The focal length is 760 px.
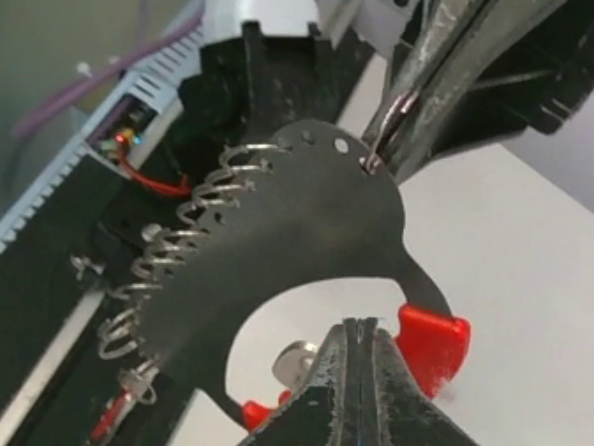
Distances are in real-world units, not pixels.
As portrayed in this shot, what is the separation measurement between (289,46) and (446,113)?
1.017 feet

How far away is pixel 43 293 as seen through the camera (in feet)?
1.62

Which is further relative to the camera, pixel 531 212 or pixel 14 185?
pixel 531 212

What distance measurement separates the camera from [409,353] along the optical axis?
20.2 centimetres

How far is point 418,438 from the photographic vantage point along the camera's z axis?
0.09m

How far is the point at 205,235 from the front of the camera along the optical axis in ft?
0.66

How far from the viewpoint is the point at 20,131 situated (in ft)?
1.79

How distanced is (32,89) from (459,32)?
441mm

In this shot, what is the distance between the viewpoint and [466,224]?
71.2 centimetres

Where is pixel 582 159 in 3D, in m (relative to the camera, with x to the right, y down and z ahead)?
(0.325, -0.072, 0.841)

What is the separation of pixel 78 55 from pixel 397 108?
46.4cm

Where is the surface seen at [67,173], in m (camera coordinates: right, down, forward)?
(-0.156, -0.033, 0.543)

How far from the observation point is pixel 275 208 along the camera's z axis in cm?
19.4

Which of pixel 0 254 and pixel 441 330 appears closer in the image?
pixel 441 330

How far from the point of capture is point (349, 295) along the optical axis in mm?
204

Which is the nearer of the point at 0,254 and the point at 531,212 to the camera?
the point at 0,254

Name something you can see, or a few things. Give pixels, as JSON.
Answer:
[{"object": "keyring", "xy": [270, 244]}]

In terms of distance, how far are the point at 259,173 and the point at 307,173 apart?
0.039 feet
